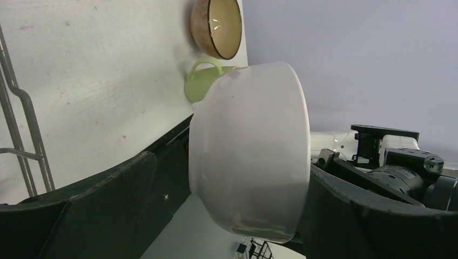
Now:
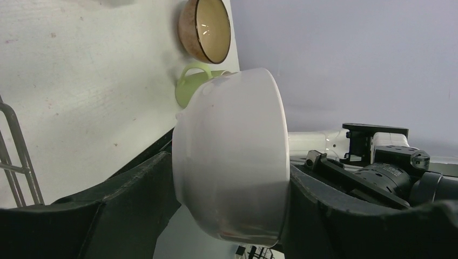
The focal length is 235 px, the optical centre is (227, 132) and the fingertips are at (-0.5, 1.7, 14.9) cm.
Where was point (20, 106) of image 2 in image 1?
[33, 93]
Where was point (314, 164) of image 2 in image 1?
[326, 163]
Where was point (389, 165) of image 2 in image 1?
[401, 168]
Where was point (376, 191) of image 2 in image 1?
[392, 193]
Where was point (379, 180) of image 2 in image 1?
[392, 182]
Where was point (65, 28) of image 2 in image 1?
[79, 17]
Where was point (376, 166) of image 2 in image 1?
[388, 168]
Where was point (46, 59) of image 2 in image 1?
[59, 47]
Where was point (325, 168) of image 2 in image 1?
[339, 167]
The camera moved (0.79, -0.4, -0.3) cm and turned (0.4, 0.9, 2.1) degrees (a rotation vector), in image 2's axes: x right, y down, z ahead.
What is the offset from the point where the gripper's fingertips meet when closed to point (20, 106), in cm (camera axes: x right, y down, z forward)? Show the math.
In image 1: (33, 93)
Lens distortion: small
With the camera's turn undone = (33, 93) rotated by (-0.4, -0.9, -2.1) degrees = (26, 101)
Parallax in x = 26 - 20 = 6 px, too small to triangulate
Depth ≈ 23.8 cm
Right of the camera ≈ -21.3 cm
Down from the camera ≈ -2.7 cm
From the fingertips = (right, down, depth) - fingertips = (-21.3, -2.7, 23.8) - (-0.5, 1.7, 14.9) = (-20.8, -4.4, 8.9) cm
Is that point where the fingertips would close? no
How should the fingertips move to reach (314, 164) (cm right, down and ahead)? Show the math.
In image 1: (326, 163)
Lens distortion: small
With the camera's turn undone = (326, 163) rotated by (-0.4, -0.9, -2.1) degrees = (323, 161)
Parallax in x = 323 - 314 = 9 px, too small to triangulate
Depth ≈ 20.1 cm
Right of the camera = (x - centre x) * depth / focal length = (314 - 227) * 20.1 / 235 = 7.4 cm
Down from the camera = (y - centre y) * depth / focal length = (164 - 132) * 20.1 / 235 = 2.7 cm
From the fingertips = (right, down, depth) - fingertips = (7.4, 2.7, 20.1) - (-0.5, 1.7, 14.9) = (7.9, 1.0, 5.2) cm
Is that point where the fingertips would close? no
